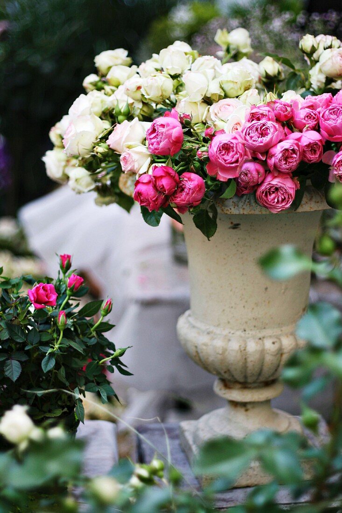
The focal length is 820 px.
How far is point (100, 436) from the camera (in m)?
1.272
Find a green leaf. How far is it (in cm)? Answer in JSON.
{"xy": [285, 262], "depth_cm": 66.6}
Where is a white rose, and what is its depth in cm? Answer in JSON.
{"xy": [82, 135], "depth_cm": 104.2}
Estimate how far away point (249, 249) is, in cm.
111.4
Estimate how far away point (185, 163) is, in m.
1.006
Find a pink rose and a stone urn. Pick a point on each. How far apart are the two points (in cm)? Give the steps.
Pink rose: at (226, 155), depth ≈ 95.3 cm
Stone urn: at (245, 316), depth ≈ 114.2 cm
Difference in the image plane ≈ 20.3 cm
Depth difference = 114.2 - 95.3 = 18.9 cm
Straight-line distance = √(difference in the image plane² + depth difference²) = √(20.3² + 18.9²) = 27.7 cm
